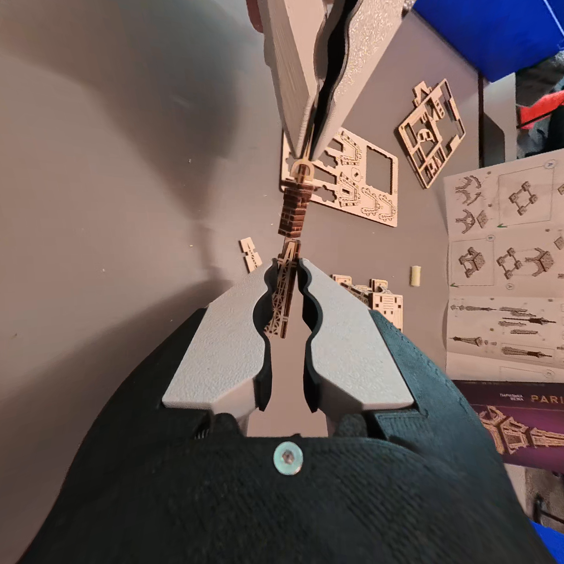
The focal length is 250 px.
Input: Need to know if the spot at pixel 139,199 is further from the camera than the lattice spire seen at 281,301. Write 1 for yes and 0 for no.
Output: 1
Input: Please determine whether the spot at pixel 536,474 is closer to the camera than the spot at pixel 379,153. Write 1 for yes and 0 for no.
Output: 0
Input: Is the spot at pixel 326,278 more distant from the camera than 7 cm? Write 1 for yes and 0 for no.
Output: 1
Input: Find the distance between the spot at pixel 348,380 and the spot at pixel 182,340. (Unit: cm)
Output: 5.2 cm
